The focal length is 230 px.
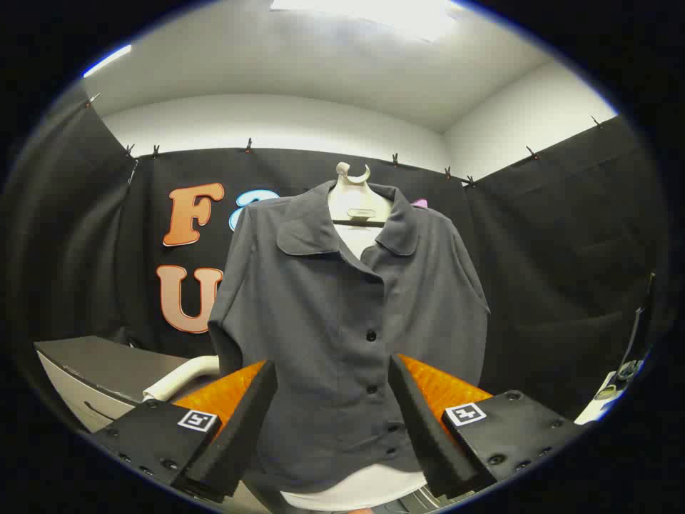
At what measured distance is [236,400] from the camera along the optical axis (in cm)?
8.2

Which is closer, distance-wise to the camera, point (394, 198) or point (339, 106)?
point (394, 198)

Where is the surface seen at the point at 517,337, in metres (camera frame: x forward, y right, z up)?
(0.852, 0.880, -0.440)

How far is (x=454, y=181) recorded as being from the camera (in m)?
1.368

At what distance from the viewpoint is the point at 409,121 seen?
7.913 ft

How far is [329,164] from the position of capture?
117.0 cm

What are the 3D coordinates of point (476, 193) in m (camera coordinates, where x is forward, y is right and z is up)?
(1.335, 0.899, 0.493)

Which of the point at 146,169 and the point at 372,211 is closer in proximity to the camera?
the point at 372,211

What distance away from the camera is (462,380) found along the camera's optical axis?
0.304 m

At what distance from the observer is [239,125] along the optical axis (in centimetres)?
172.3

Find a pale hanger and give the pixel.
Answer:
(354, 196)

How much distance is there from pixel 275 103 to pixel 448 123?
6.825 feet

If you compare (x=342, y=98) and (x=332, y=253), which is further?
(x=342, y=98)

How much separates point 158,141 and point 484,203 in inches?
110.00

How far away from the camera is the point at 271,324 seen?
0.955ft

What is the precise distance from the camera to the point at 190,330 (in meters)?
0.821

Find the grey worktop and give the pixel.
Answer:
[108, 368]

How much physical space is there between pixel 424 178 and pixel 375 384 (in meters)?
1.343

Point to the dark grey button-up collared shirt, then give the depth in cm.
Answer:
(345, 314), 32.0 cm

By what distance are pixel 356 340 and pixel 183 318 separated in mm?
901
